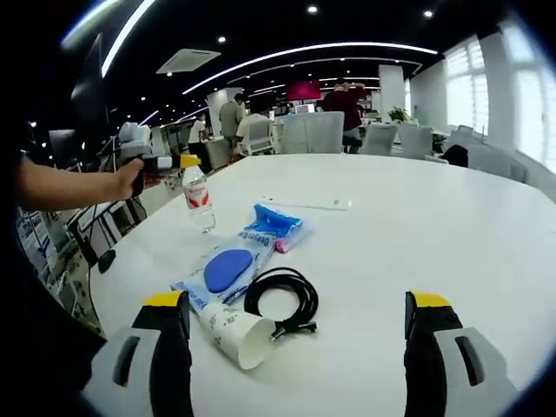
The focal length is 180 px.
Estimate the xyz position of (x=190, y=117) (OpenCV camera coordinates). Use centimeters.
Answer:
(-344.2, -319.2, 484.9)

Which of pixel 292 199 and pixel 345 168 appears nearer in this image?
pixel 292 199

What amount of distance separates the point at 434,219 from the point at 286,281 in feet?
1.323

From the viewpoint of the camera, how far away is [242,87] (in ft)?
16.141

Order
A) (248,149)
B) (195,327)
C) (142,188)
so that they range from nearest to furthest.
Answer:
(195,327), (142,188), (248,149)

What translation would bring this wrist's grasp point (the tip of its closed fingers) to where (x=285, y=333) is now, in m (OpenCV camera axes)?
(-0.023, 0.110, 0.088)

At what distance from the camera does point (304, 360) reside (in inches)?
7.05

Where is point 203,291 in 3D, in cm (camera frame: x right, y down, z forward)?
(-15.8, 13.7, 27.5)

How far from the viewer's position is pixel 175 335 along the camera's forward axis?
0.056 m

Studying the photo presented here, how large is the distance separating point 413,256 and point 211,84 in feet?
20.597

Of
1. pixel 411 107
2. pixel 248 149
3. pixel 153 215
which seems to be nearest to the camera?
pixel 153 215

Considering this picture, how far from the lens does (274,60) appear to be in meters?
3.694

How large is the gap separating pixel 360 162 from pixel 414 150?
1.308 metres

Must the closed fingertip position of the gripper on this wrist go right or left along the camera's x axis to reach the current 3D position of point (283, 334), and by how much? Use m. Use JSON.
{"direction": "left", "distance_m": 0.025}

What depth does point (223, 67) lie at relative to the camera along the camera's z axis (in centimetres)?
339.3

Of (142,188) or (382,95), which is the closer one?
(142,188)

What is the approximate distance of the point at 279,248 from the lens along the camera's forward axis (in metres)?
0.364

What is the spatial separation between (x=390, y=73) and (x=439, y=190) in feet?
18.907

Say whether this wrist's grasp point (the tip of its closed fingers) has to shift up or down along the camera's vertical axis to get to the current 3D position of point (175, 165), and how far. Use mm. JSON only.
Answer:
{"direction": "up", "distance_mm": 149}

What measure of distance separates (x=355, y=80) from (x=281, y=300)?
669.0 centimetres

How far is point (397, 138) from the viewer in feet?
5.027

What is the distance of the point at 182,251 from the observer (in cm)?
39.7

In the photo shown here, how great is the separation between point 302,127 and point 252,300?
1181 mm

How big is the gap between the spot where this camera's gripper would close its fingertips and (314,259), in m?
0.215

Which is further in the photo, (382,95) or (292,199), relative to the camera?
(382,95)

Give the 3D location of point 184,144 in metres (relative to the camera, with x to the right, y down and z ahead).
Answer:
(-3.401, -2.139, 4.731)

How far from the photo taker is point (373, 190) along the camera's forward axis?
0.552 m
